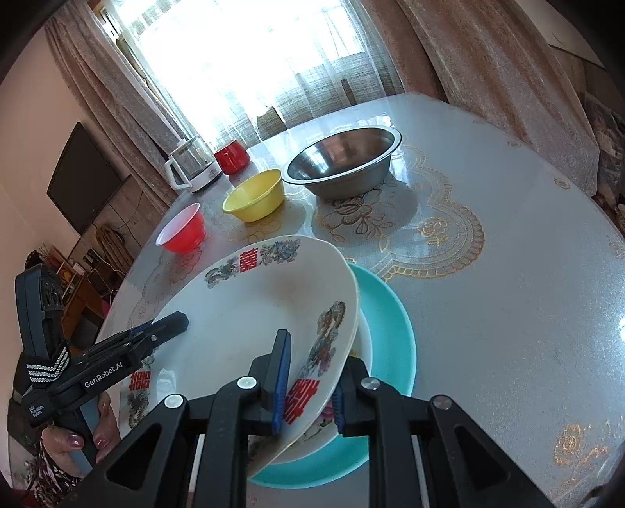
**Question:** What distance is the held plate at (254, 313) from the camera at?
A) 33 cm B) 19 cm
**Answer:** B

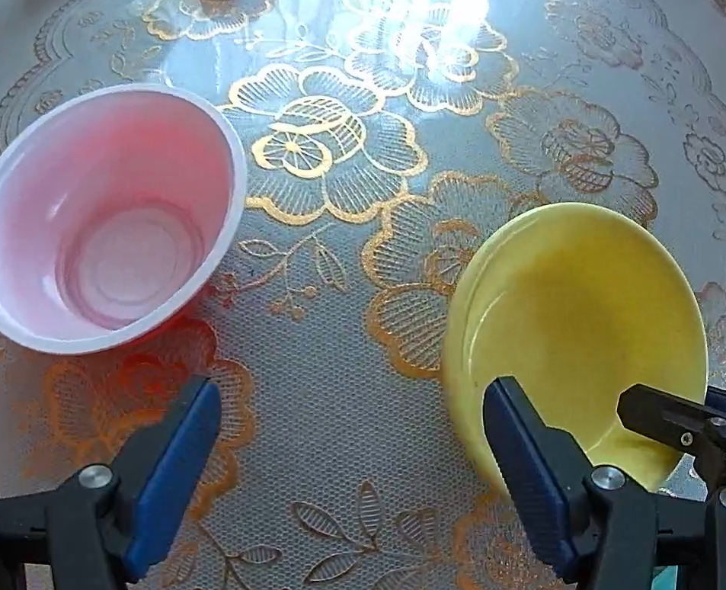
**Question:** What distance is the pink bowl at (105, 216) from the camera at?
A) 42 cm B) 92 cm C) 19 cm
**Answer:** C

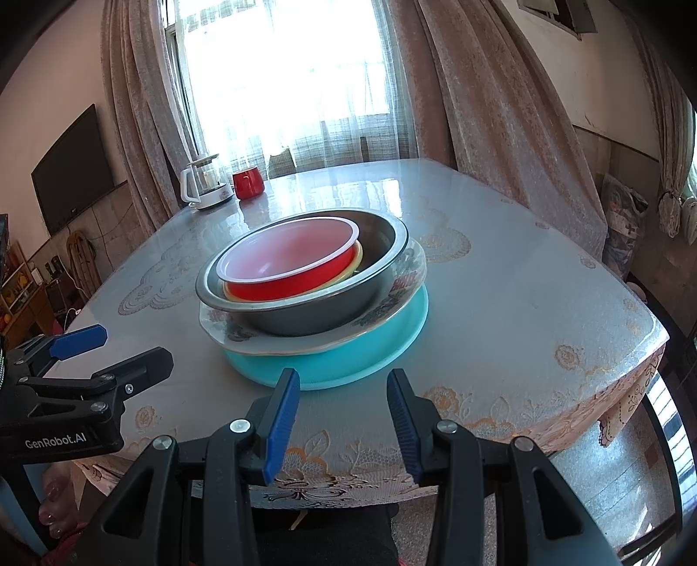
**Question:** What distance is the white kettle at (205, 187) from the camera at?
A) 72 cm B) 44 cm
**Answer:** A

